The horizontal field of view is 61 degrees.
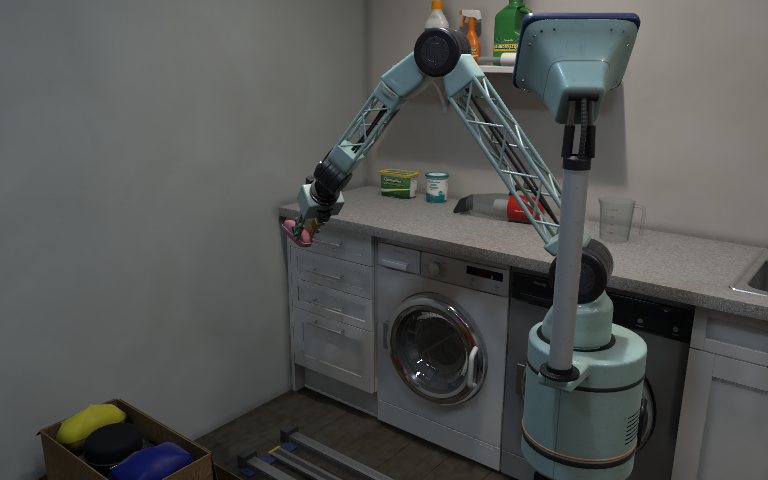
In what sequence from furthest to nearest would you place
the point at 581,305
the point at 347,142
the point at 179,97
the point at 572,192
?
1. the point at 179,97
2. the point at 347,142
3. the point at 581,305
4. the point at 572,192

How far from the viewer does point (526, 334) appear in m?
2.31

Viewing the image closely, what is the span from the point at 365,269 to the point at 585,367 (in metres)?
1.29

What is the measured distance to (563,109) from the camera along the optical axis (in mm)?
1361

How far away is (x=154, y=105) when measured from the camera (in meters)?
2.34

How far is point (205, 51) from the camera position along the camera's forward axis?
2464 millimetres

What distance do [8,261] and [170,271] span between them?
590 mm

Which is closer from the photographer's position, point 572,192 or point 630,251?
point 572,192

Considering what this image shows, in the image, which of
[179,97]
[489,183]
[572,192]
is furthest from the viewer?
[489,183]

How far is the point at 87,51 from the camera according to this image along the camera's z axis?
6.946 feet

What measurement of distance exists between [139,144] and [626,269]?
1.70 m

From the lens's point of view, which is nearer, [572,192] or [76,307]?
[572,192]

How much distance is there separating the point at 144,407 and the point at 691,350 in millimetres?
1944

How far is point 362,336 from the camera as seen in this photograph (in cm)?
277.9

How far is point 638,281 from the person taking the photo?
76.72 inches

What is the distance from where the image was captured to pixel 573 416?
5.219 ft

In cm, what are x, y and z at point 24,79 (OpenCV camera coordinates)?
(-108.6, -48.5, 198.3)

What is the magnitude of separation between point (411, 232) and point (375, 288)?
35.9cm

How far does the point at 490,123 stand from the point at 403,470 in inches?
59.07

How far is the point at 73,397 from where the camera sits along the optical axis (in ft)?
7.50

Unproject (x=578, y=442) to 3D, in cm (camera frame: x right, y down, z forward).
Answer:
(47.5, 49.4, 160.3)

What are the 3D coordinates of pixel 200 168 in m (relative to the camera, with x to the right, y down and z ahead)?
(-0.709, -0.276, 2.536)

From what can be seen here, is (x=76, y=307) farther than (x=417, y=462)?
No
